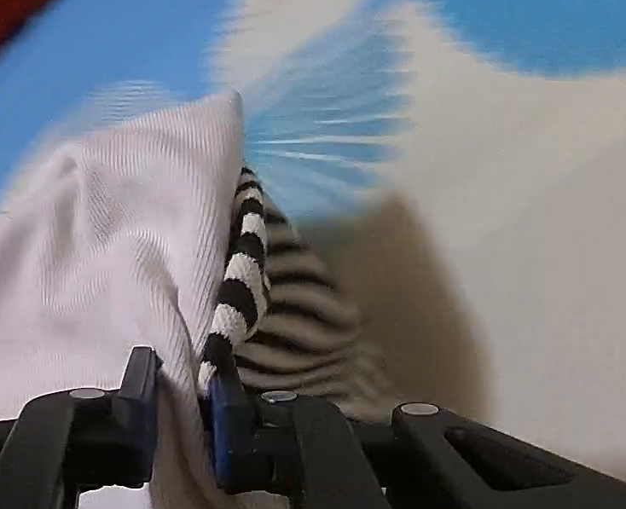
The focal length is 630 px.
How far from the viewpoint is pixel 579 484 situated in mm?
72

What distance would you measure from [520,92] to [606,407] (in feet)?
0.508

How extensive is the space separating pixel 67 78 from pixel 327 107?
35.6cm

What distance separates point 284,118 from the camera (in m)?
0.382

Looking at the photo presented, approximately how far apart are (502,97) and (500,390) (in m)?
0.142

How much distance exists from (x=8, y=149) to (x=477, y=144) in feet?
1.657

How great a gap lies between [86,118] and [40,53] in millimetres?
219

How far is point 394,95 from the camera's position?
341mm

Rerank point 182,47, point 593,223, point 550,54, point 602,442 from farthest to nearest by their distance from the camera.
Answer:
1. point 182,47
2. point 550,54
3. point 593,223
4. point 602,442

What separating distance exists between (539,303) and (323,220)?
126 mm

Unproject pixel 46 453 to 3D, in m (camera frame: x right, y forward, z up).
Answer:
(-0.033, 0.075, -0.026)

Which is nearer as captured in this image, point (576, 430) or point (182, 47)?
point (576, 430)

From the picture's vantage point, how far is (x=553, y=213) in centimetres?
26.1

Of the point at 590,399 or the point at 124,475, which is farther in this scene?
the point at 590,399

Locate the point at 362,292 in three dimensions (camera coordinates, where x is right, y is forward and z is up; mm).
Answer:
(24, 299, -17)

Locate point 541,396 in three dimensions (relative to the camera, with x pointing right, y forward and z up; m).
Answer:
(0.089, 0.231, -0.054)

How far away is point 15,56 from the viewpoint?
0.725m

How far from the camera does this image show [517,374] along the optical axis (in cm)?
24.1

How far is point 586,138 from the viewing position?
26.4 cm

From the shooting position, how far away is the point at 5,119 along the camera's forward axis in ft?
2.119

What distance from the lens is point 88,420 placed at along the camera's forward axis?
0.298ft

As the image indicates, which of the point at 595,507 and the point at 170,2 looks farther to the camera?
the point at 170,2

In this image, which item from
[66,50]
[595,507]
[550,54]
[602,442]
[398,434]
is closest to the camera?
[595,507]
